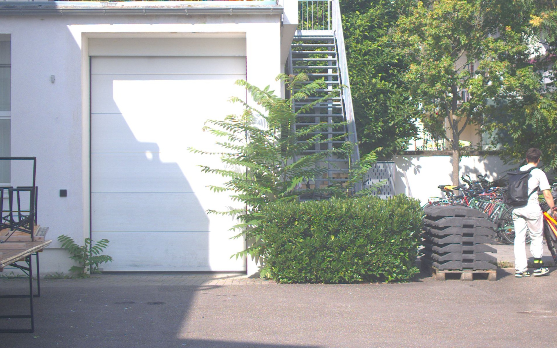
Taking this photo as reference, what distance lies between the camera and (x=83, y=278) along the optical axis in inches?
572

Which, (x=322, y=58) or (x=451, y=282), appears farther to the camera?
(x=322, y=58)

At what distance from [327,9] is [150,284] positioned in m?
14.2

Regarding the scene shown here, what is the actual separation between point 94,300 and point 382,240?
12.6ft

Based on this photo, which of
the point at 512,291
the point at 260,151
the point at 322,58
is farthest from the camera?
the point at 322,58

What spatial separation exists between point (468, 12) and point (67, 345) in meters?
14.6

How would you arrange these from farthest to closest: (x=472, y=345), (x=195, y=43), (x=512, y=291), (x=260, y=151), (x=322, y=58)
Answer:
(x=322, y=58), (x=195, y=43), (x=260, y=151), (x=512, y=291), (x=472, y=345)

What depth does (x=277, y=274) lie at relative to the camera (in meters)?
14.0

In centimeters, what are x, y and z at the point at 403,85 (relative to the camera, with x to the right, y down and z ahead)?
(333, -222, 2606)

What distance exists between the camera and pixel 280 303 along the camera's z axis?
11.2 m

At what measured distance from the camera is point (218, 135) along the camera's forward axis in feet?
50.8

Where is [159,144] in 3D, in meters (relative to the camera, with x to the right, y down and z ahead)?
(-1.83, -0.39, 15.47)

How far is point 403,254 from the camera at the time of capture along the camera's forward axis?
12906mm

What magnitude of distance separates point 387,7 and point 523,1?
17.8 ft

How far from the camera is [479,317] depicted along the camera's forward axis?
1054 cm

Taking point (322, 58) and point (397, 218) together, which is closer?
point (397, 218)

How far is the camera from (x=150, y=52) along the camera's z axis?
1539 centimetres

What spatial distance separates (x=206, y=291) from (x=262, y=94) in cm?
378

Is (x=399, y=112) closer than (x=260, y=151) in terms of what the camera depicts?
No

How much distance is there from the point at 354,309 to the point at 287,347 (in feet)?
7.95

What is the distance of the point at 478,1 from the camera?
71.4ft

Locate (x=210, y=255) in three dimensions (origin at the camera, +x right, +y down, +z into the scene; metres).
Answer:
(-1.04, 1.32, 15.52)

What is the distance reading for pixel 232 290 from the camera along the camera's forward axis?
12196mm
